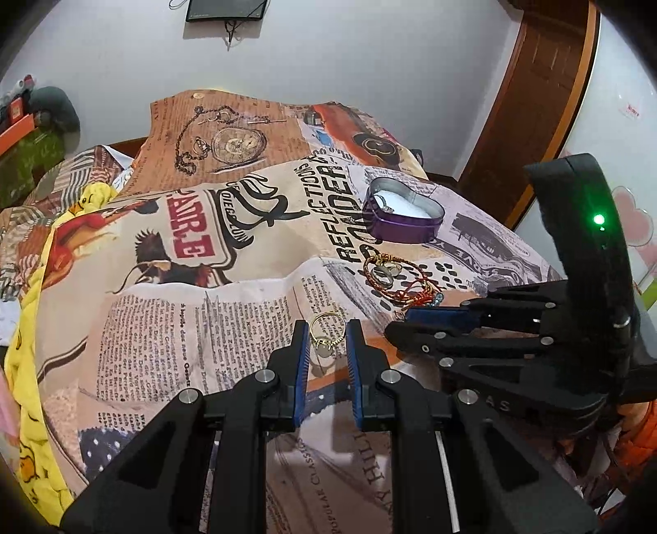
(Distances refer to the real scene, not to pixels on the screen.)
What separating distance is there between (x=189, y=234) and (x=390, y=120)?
1.717 m

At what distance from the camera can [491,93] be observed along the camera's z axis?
1420mm

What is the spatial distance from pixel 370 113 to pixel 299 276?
162.7 cm

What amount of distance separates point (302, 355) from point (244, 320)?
84 mm

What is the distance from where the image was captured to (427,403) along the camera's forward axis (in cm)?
6.4

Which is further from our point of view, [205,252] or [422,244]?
[422,244]

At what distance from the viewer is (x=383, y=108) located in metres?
1.424

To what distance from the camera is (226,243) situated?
23.0 cm

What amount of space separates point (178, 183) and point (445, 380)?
0.504 metres

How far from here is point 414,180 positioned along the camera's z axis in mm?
400

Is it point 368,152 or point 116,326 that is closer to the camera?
point 116,326

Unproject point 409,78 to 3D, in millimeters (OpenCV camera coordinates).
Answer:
(529, -1230, 1278)

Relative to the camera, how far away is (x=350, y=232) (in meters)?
0.254

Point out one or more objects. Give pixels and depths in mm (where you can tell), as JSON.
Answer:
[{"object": "bed", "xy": [164, 312], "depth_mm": 143}, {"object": "gold ring", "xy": [325, 334]}, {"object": "purple heart box", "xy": [404, 214]}]

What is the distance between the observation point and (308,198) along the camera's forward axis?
0.283 m

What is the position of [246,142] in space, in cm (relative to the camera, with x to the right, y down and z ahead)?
(-18.8, -27.7, 50.6)

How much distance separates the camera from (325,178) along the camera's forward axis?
317 millimetres

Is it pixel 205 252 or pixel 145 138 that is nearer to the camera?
pixel 205 252
